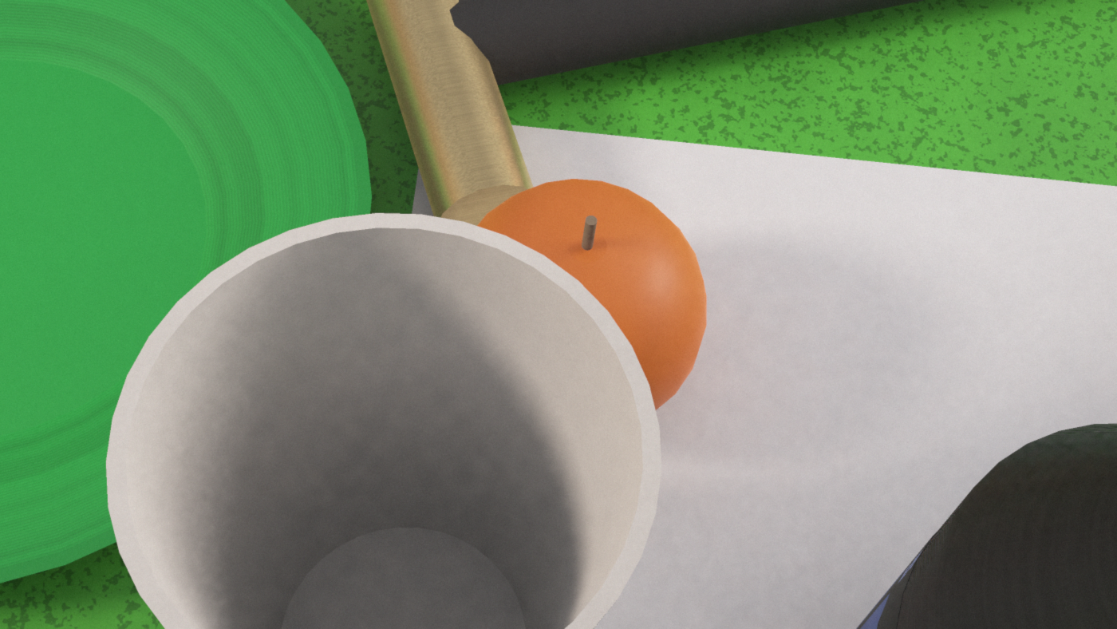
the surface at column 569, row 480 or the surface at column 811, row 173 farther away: the surface at column 811, row 173
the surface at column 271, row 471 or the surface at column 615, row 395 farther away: the surface at column 271, row 471
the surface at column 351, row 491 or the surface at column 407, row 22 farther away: the surface at column 407, row 22
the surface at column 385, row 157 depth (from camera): 39.7 cm
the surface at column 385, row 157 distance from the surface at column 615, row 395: 17.0 cm
